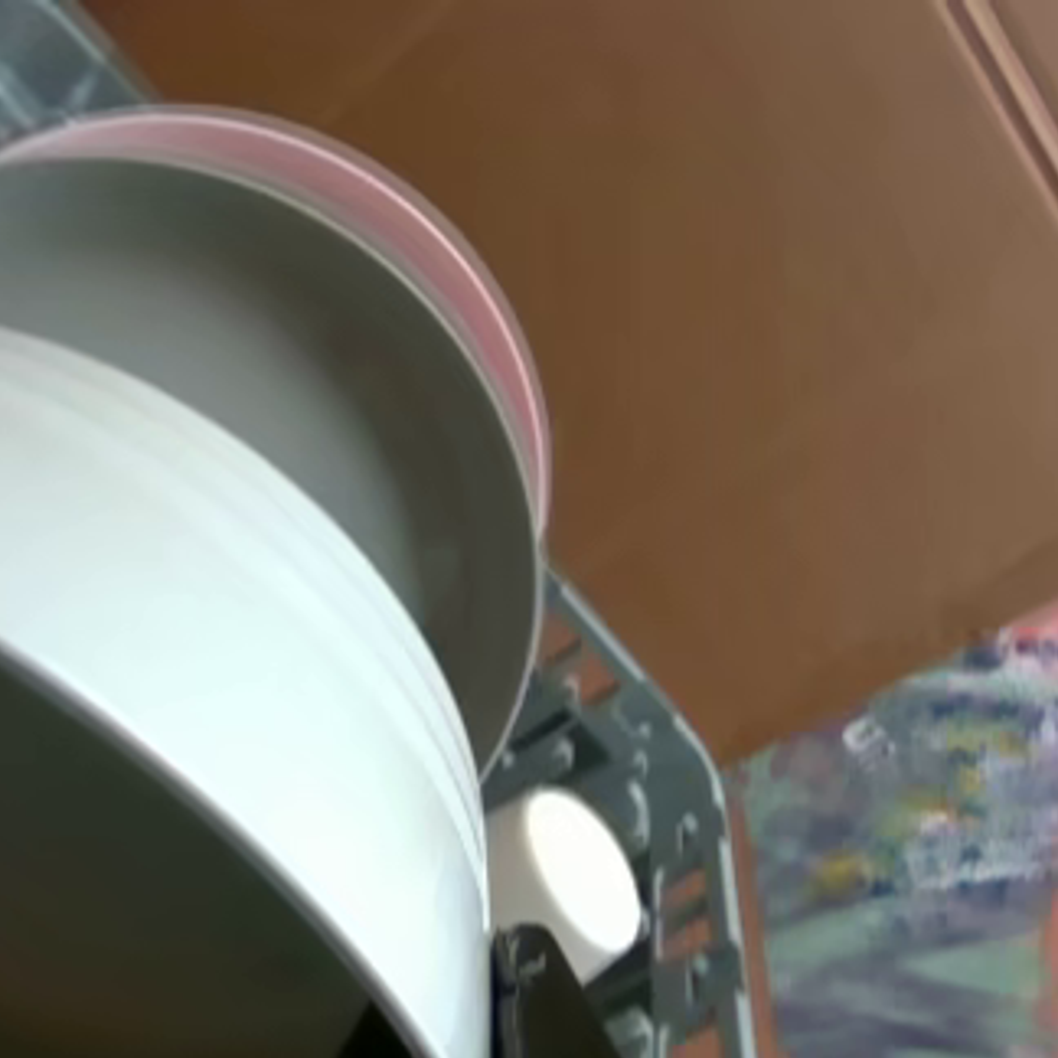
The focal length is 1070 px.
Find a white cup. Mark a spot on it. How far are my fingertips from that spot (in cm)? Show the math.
Where the fingertips would meet: at (468, 966), depth ≈ 9.5 cm
White cup: at (560, 863), depth ≈ 33.3 cm
Ahead = object depth - fingertip depth = 33.3 - 9.5 = 23.8 cm
Right of the fingertips ≈ 2.6 cm
Down from the fingertips ≈ 5.2 cm
Total distance = √(ahead² + right² + down²) = √(23.8² + 2.6² + 5.2²) = 24.5 cm
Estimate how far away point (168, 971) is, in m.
0.126
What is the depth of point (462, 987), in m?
0.073
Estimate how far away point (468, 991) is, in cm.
7.4
